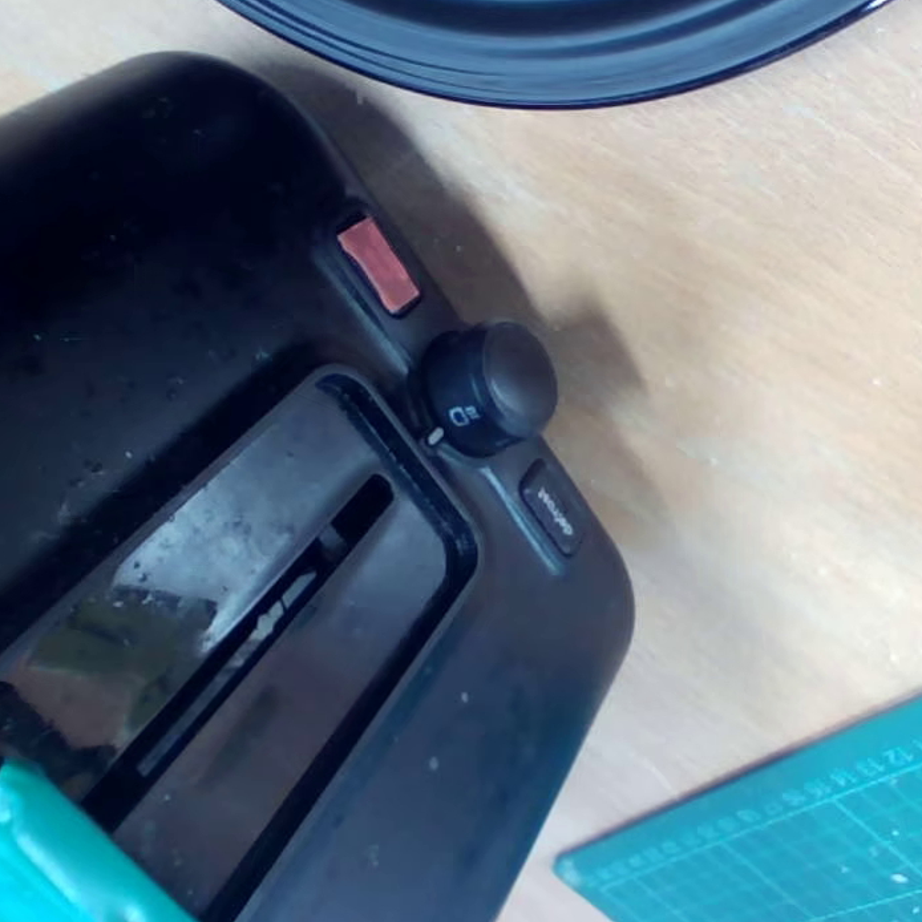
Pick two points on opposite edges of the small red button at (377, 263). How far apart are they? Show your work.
True size ≈ 2.6 cm
Edge pixels: (352, 225), (407, 307)
Size in the image = √((407 - 352)² + (307 - 225)²) = 99 px
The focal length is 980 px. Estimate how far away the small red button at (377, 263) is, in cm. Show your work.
Depth = focal length × true size / size in the image = 980 × 2.6 / 99 = 25.7 cm
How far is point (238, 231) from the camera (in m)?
0.249
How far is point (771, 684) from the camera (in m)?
0.390
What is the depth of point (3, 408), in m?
0.195
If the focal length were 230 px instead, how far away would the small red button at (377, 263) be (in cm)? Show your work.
Depth = focal length × true size / size in the image = 230 × 2.6 / 99 = 6.0 cm
